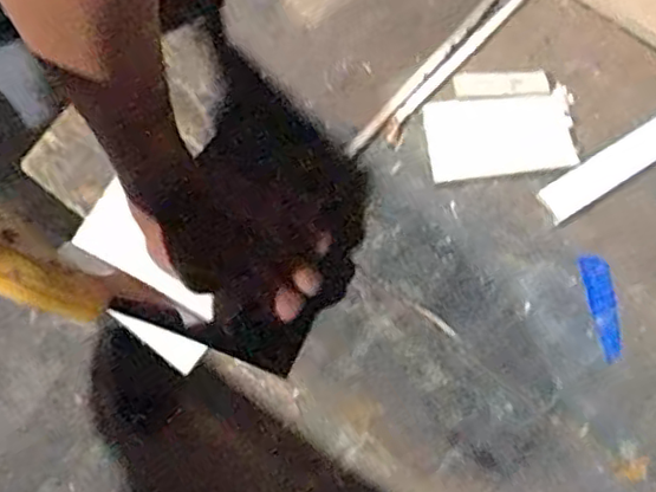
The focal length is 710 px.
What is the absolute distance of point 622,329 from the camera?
0.509 metres

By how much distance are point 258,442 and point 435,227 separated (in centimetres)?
85.8

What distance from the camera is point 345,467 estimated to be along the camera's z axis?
4.113 feet

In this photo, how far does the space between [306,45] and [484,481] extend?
0.356 metres

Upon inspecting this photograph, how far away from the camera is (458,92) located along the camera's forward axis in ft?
1.804

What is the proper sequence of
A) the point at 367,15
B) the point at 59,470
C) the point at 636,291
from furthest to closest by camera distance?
the point at 59,470 → the point at 367,15 → the point at 636,291

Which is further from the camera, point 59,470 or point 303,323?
point 59,470

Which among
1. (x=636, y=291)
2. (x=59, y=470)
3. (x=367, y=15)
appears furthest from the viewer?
(x=59, y=470)

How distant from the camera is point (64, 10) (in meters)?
0.320

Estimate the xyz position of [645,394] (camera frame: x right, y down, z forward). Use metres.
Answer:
(0.229, 0.107, 0.498)

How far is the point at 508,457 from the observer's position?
493mm

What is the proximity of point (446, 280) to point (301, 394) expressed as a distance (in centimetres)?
77.2

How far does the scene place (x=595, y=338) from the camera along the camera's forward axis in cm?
51.1

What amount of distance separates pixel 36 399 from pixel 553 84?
1.088 m

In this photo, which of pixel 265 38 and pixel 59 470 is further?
pixel 59 470

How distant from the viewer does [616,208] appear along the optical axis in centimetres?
52.8

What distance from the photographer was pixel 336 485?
1257 mm

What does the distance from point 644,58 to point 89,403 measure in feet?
3.573

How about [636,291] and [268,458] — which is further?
[268,458]

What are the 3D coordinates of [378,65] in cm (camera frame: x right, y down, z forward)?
(4.1, -14.2, 55.8)

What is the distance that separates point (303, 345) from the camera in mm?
508

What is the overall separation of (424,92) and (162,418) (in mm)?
938

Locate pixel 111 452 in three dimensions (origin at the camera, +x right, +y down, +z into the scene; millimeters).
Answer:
(-376, 361, 1276)
